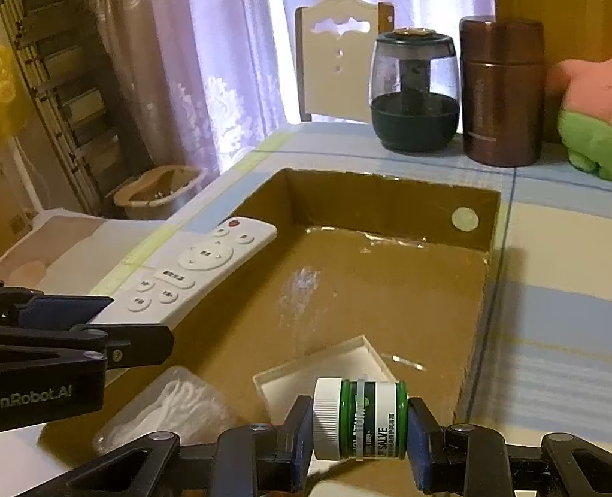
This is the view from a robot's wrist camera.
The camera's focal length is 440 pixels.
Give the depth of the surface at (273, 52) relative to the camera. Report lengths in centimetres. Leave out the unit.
155.5
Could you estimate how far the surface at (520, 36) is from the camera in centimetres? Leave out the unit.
44.8
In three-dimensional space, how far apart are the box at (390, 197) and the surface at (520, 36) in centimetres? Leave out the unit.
27.4
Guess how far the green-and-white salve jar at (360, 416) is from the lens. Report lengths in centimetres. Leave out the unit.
12.4
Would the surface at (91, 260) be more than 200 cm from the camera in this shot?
no
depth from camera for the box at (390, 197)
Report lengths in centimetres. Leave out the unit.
40.8
